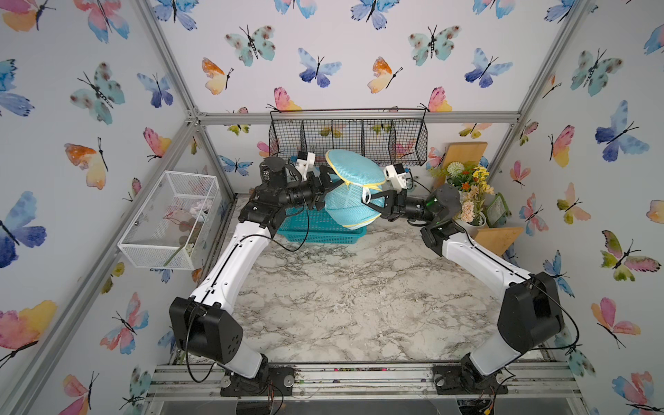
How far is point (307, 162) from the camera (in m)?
0.672
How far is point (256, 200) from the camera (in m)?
0.594
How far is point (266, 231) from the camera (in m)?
0.532
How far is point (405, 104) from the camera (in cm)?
95.0
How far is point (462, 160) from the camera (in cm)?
104.7
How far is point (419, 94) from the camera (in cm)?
92.1
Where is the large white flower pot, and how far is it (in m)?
(463, 173), 0.998 m
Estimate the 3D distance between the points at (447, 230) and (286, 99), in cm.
70.8
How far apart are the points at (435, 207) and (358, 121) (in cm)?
51.1
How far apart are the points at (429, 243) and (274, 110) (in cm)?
72.3
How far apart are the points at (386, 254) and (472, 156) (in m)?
0.524
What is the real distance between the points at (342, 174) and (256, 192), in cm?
20.3
